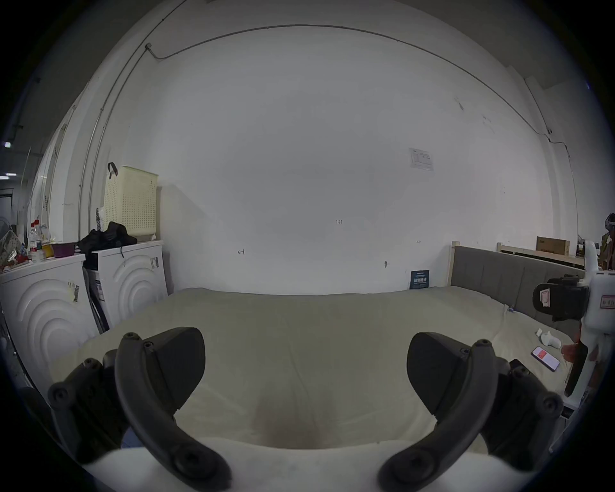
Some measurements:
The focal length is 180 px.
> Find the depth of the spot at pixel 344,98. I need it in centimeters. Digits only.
105.8
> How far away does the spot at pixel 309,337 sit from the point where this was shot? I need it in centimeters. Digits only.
65.0
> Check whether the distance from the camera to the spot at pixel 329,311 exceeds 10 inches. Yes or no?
Yes
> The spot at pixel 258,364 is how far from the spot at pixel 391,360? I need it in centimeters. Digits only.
42.5
